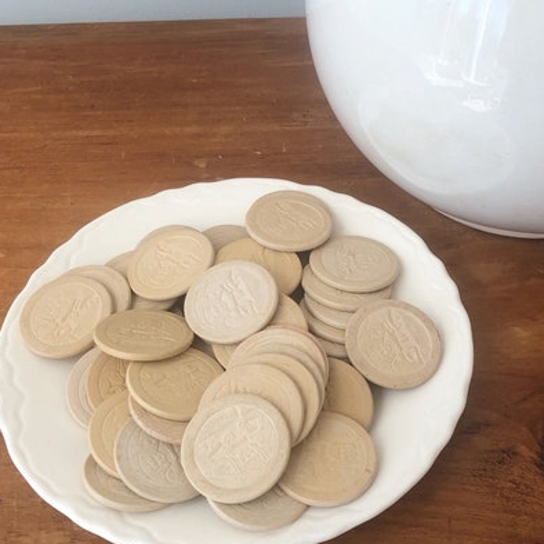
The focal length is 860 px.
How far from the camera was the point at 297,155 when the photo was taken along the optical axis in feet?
2.15

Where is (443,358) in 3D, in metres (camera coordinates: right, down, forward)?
(0.10, 0.05, 0.48)

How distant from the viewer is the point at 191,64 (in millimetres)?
745

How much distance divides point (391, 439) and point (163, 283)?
170mm

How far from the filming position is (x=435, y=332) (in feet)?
1.59

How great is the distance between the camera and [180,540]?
1.35ft

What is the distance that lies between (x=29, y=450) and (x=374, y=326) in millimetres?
198

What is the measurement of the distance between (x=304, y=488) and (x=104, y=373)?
0.44 feet

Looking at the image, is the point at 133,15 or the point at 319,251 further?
the point at 133,15

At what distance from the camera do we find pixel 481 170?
0.46 metres

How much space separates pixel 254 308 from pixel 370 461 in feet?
0.38

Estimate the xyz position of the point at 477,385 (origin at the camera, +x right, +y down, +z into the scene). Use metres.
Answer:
(0.12, 0.07, 0.50)

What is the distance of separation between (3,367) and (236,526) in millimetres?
166

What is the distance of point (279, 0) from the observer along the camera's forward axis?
0.83m

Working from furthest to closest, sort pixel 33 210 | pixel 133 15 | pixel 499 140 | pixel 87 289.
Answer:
1. pixel 133 15
2. pixel 33 210
3. pixel 87 289
4. pixel 499 140

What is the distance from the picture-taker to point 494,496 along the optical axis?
1.48 feet

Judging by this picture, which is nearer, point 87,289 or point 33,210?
point 87,289

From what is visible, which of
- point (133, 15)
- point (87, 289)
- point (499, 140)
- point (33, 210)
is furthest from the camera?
point (133, 15)

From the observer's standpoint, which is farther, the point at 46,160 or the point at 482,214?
the point at 46,160

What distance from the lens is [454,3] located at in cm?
41

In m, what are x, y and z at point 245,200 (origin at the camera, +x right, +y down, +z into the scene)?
(-0.02, -0.05, 0.59)

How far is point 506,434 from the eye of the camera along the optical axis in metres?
0.48

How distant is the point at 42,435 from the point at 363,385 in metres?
0.17
